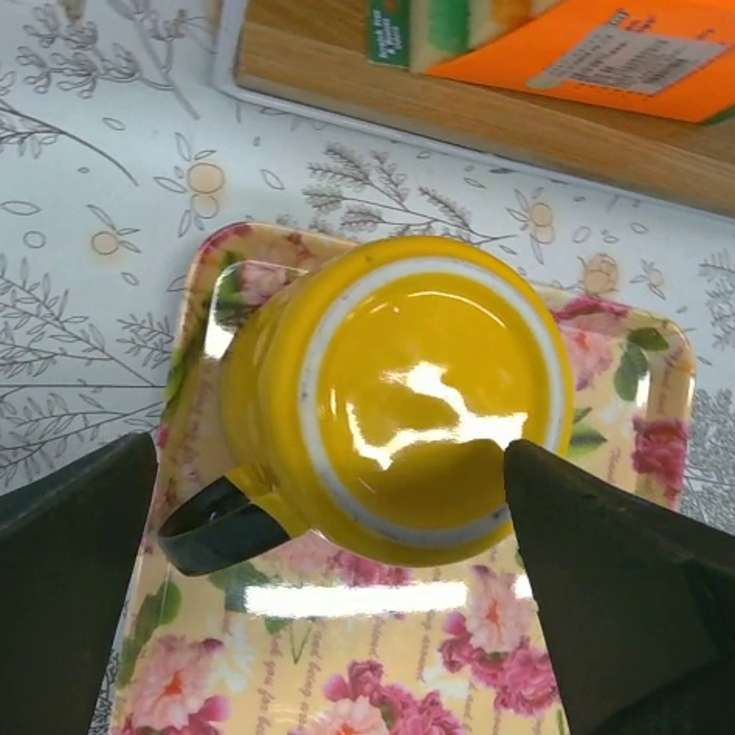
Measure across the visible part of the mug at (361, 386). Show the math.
Real size ≈ 7.1 cm
Opposite edges: (356, 248), (369, 557)
Size in the image = √((369 - 356)² + (557 - 248)²) = 309 px
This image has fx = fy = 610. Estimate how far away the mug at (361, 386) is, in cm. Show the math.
Depth = focal length × real size / size in the image = 610 × 7.1 / 309 = 14.0 cm
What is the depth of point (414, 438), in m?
0.142
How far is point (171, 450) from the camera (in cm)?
20.3
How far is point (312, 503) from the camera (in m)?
0.137
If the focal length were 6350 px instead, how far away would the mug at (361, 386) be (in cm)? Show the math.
Depth = focal length × real size / size in the image = 6350 × 7.1 / 309 = 145.9 cm
